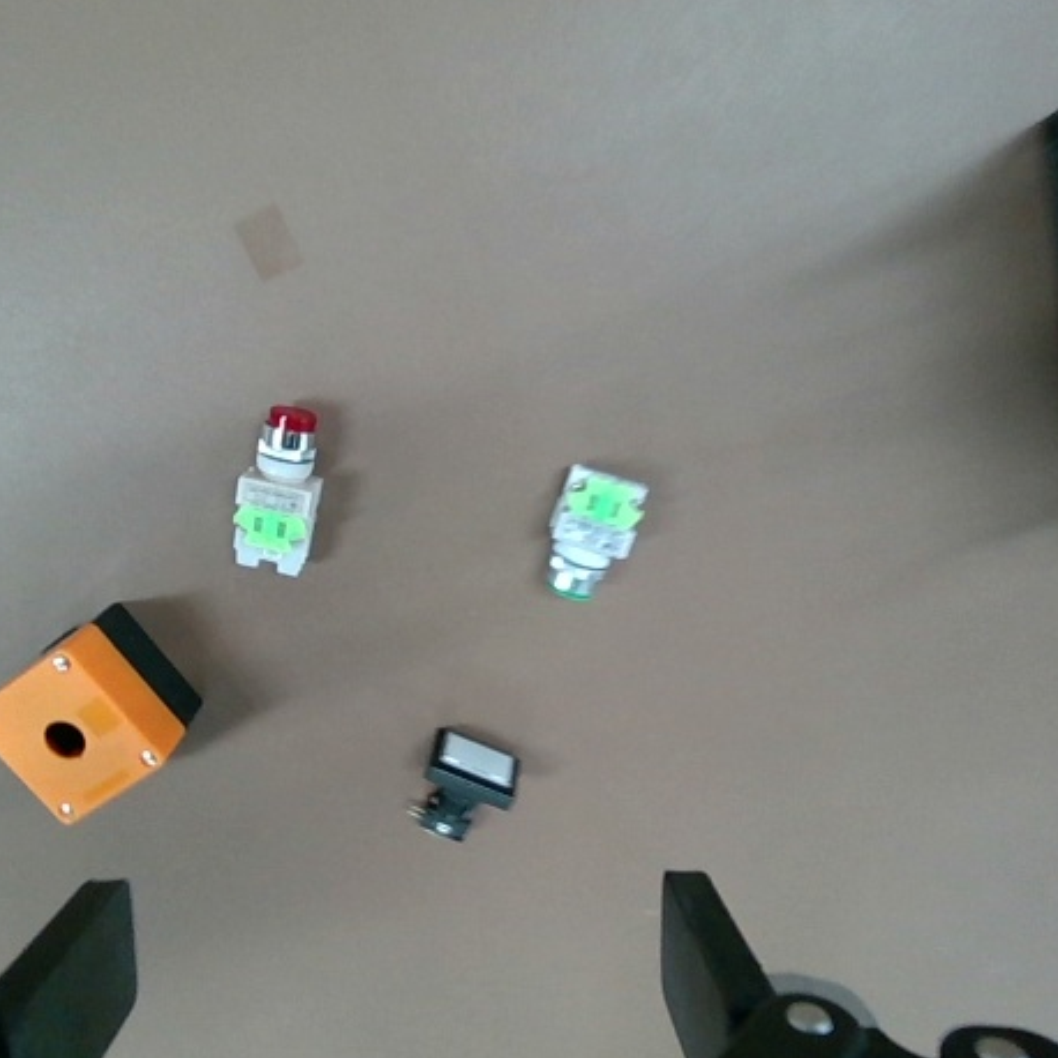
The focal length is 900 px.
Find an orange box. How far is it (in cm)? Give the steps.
Pixel: (84, 712)
Edges: (42, 656), (139, 782)
Apparent size = sqrt((139 - 42)^2 + (782 - 656)^2) = 159 px
Physical size: about 7.9 cm
Distance from the camera = focal length * physical size / apparent size = 900 * 7.9 / 159 = 44.7 cm
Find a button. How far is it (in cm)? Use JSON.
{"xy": [278, 493], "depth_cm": 43.9}
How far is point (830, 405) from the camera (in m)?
0.441
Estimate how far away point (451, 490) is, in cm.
46.3
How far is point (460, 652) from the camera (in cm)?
49.3
